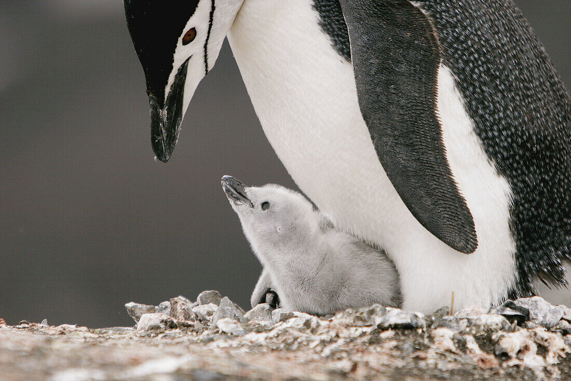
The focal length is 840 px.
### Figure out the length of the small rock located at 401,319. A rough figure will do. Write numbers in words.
three centimetres

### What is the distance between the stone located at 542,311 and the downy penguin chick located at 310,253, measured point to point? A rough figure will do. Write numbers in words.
seventeen centimetres

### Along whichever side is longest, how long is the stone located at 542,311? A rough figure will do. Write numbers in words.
three centimetres

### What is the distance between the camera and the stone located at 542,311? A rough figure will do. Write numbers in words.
fifty-four centimetres

